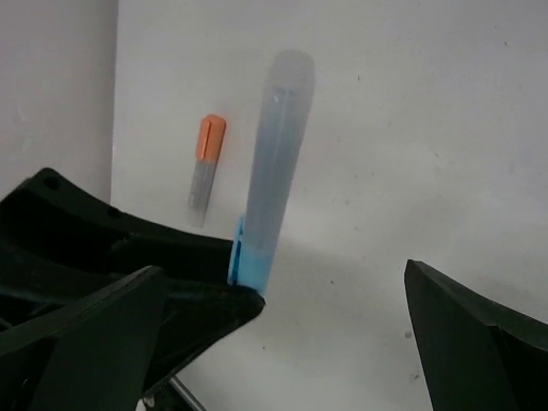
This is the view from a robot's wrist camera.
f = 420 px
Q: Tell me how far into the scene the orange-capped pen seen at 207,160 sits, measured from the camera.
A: I'd estimate 418 millimeters.
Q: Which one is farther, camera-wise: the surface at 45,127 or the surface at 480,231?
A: I think the surface at 45,127.
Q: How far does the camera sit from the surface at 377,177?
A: Looks like 274 millimeters.
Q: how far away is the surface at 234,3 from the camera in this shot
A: Approximately 387 millimeters.
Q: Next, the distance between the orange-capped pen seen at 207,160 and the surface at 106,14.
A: Close to 373 millimeters.
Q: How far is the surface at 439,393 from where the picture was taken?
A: 112 millimeters or so.
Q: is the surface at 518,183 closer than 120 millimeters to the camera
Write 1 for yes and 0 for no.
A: 0
